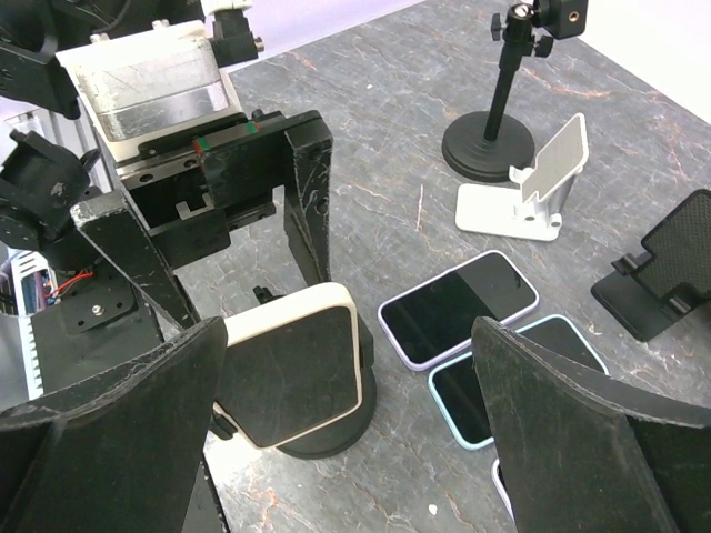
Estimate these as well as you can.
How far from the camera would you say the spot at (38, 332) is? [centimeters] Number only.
44.1
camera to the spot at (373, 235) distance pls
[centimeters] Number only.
48.6
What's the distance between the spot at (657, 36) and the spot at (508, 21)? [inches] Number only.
13.3
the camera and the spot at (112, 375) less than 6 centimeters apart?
no
